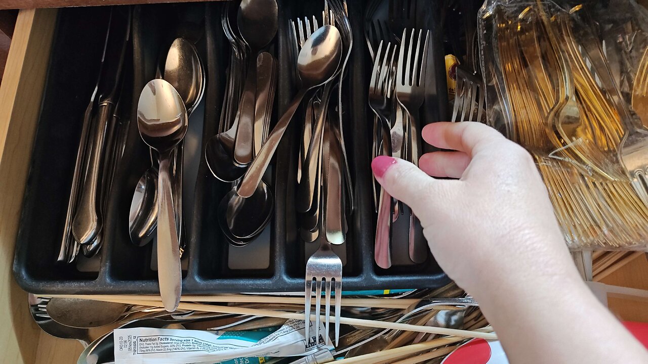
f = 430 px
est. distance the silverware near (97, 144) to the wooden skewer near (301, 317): 0.20 meters
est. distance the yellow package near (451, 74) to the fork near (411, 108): 0.06 meters
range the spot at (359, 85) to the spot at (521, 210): 0.16 meters
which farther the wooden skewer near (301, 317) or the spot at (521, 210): the wooden skewer near (301, 317)
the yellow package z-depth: 0.35 meters
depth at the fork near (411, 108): 0.31 meters
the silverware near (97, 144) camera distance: 0.33 meters
